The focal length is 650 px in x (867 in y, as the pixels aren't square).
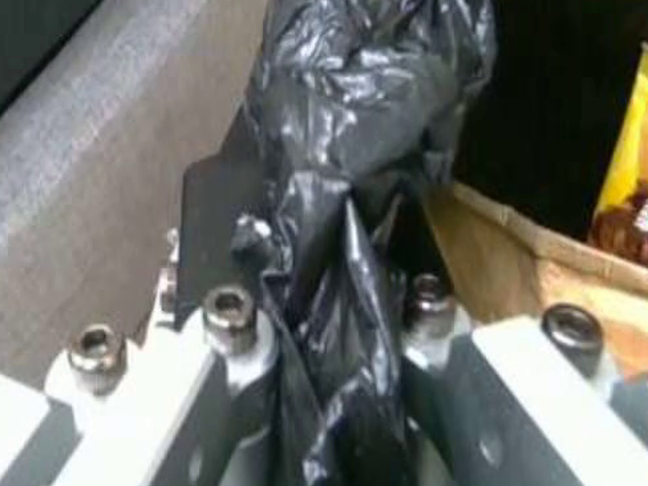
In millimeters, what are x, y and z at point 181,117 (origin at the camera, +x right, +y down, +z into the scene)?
(-88, -58, 389)

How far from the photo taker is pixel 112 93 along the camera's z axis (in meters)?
0.331

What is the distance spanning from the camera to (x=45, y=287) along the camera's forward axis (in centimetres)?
34.3

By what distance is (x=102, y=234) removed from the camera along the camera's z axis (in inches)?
14.42

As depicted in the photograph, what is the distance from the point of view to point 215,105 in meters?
0.418

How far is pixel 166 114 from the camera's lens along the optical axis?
37.4 centimetres

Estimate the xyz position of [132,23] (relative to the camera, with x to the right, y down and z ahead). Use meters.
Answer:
(-0.107, -0.092, 0.344)

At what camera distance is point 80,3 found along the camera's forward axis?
325mm

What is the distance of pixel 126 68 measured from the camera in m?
0.337

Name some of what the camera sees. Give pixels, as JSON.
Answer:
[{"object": "paper bag", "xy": [626, 323]}, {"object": "black liner", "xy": [357, 73]}]

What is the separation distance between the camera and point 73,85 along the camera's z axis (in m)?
0.325
